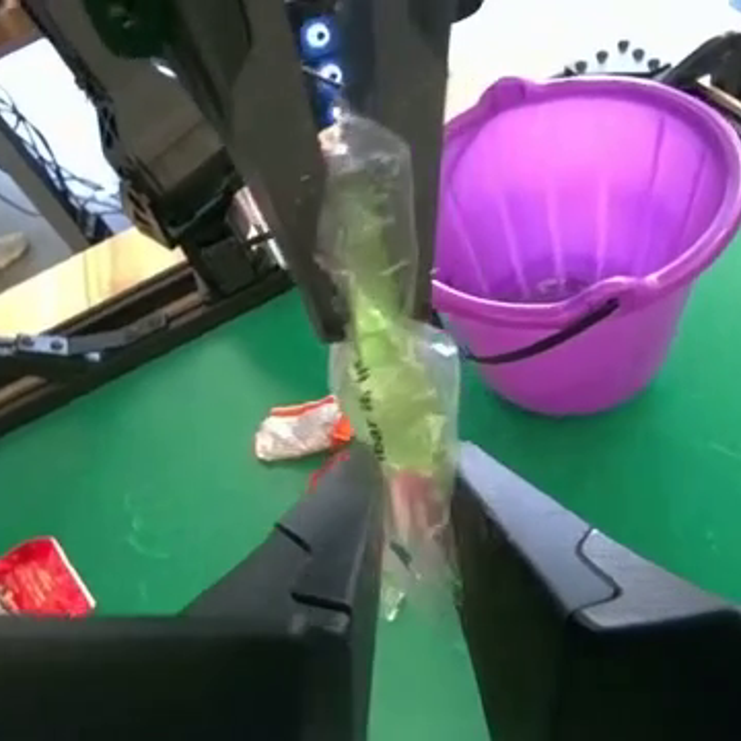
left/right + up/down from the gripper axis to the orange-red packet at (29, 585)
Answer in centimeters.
22.3 centimeters left; 22.7 centimeters down

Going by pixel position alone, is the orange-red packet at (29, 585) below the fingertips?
Yes

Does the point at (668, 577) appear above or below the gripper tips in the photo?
Below

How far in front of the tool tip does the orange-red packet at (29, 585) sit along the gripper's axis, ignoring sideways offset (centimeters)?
About 25.5 centimeters

